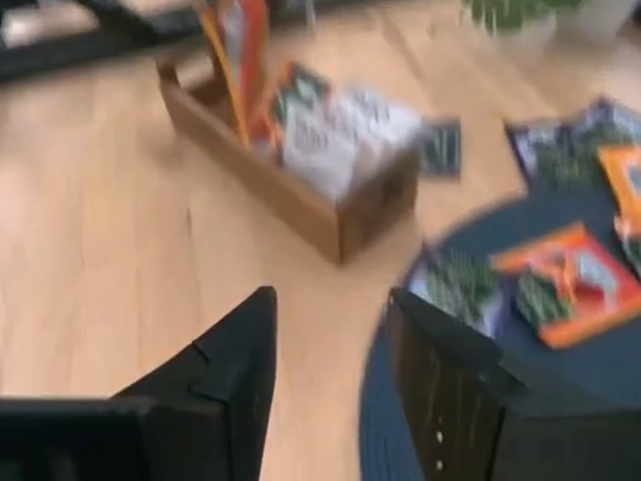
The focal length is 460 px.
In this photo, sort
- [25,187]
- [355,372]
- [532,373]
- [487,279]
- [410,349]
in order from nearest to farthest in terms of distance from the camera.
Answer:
[532,373], [410,349], [355,372], [487,279], [25,187]

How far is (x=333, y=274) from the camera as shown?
0.329 metres

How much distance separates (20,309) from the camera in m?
0.329

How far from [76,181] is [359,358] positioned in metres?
0.308

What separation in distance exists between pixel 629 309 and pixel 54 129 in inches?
20.68

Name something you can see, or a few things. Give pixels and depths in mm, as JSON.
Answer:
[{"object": "tray", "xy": [327, 136], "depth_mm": 306}]

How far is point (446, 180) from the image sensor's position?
37.5 centimetres

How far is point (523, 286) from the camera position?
0.997 feet

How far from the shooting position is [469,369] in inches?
2.76

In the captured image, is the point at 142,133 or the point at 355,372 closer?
the point at 355,372

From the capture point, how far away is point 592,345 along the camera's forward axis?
282 millimetres

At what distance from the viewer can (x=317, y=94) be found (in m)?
0.333

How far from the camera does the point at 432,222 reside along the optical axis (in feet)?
1.150

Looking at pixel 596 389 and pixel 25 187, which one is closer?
pixel 596 389

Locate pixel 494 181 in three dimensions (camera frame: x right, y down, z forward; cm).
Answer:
(13.7, -4.7, 37.0)

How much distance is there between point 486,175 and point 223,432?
358 mm

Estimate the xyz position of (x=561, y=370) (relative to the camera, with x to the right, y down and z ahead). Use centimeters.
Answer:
(14.0, 7.6, 27.4)

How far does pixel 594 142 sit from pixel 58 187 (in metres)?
0.466
